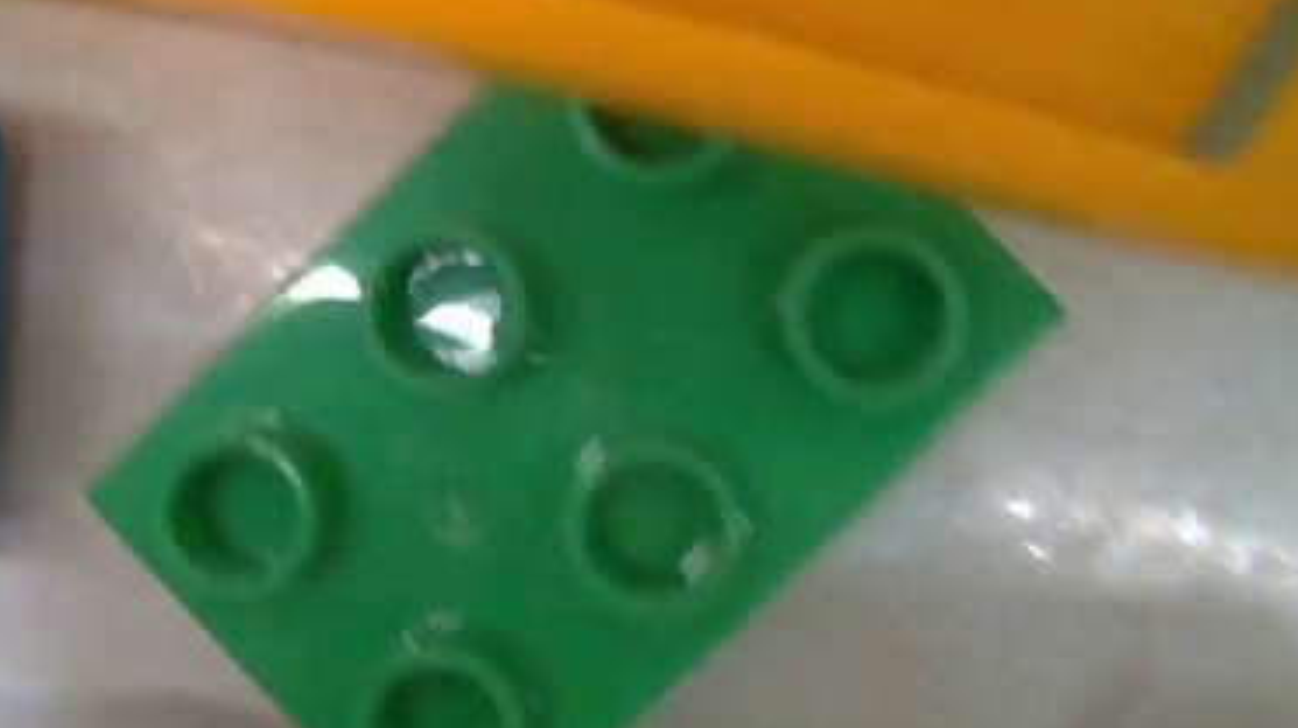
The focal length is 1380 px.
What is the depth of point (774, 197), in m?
0.074
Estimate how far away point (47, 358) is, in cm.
10.0
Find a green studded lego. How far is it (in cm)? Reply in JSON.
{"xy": [537, 432], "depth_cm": 7.6}
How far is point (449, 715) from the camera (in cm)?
7.8
